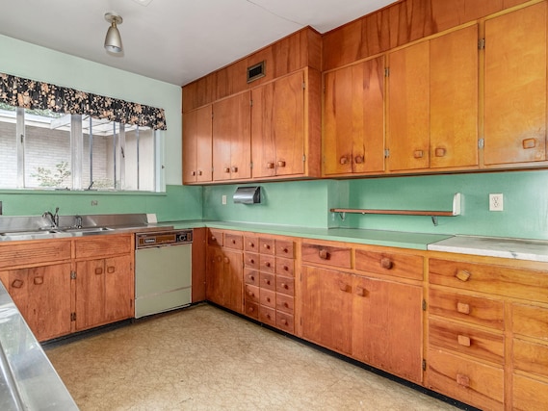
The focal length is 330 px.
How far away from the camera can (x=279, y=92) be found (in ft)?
9.88

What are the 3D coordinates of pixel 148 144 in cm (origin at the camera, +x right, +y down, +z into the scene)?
(-154, -74, 400)

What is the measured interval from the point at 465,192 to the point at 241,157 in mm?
2025

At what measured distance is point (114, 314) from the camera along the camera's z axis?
3.00m

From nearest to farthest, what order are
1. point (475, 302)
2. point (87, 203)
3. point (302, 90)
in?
point (475, 302), point (302, 90), point (87, 203)

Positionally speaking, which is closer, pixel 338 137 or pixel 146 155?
pixel 338 137

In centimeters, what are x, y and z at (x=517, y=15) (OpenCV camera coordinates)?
(141, -110, 198)

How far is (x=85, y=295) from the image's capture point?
283 centimetres

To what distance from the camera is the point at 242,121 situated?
3412 millimetres

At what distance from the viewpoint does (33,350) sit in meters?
0.66

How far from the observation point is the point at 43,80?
10.1ft

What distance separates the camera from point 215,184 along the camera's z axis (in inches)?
158

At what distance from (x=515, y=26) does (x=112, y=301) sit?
362 cm

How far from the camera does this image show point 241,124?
11.2 ft

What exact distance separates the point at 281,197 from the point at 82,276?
2.00 m

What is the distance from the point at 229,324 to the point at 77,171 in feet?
7.28

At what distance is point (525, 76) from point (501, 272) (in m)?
1.14

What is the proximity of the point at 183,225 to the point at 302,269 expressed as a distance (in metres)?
1.49

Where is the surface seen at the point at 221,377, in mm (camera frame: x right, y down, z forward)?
(-357, 1178, 2254)

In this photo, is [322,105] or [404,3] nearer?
[404,3]

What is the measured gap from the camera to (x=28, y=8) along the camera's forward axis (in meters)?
2.44

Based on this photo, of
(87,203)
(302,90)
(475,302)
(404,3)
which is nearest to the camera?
(475,302)

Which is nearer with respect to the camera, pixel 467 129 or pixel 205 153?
pixel 467 129
